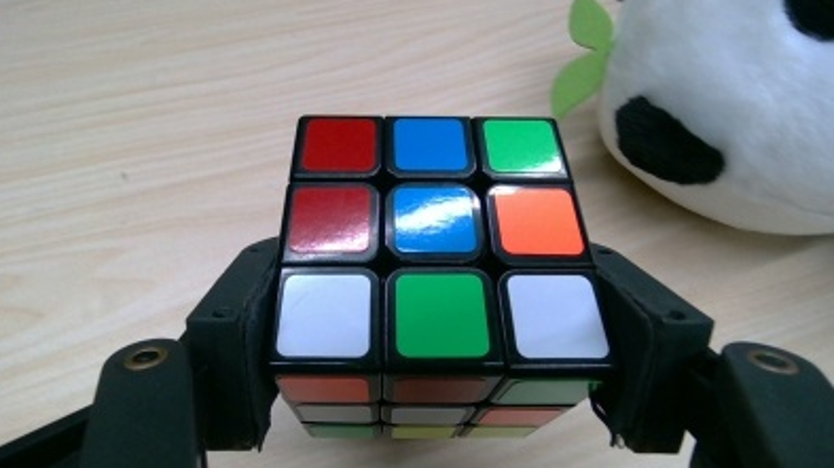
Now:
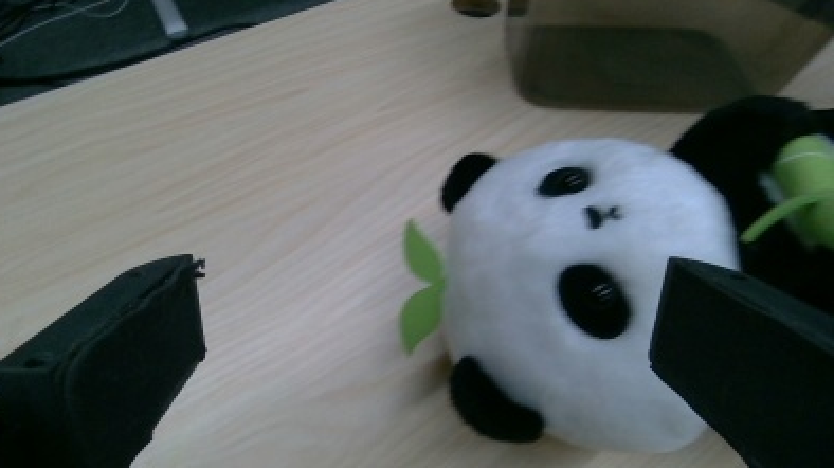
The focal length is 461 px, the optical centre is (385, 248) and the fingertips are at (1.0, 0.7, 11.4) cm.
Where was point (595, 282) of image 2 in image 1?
out of view
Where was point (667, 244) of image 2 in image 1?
out of view
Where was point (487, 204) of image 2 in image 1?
out of view
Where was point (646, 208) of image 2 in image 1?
out of view
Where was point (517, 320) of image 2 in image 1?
[724, 28]
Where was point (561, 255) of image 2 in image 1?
out of view
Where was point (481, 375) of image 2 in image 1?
[657, 108]
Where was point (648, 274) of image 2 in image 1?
out of view
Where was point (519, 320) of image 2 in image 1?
[727, 27]
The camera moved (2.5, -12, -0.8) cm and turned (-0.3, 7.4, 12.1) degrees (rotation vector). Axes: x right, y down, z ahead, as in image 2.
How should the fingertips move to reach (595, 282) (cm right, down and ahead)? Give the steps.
Same point in image 1: out of view, so can't triangulate
Depth by eye ≈ 16.2 cm
Right of the camera = (x - centre x) · depth / focal length = (595 - 385) · 16.2 / 461 = 7.4 cm
Down from the camera = (y - centre y) · depth / focal length = (282 - 248) · 16.2 / 461 = 1.2 cm
Offset = (right, down, depth) - fingertips = (7.4, 1.2, 16.2) - (1.0, 0.7, 11.4) = (6.4, 0.5, 4.8) cm
Between the fingers? no
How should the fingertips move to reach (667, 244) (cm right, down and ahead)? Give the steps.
Same point in image 1: out of view, so can't triangulate
Depth by eye ≈ 15.6 cm
Right of the camera = (x - centre x) · depth / focal length = (667 - 385) · 15.6 / 461 = 9.5 cm
Down from the camera = (y - centre y) · depth / focal length = (244 - 248) · 15.6 / 461 = -0.1 cm
Offset = (right, down, depth) - fingertips = (9.5, -0.1, 15.6) - (1.0, 0.7, 11.4) = (8.5, -0.8, 4.2) cm
Between the fingers? no
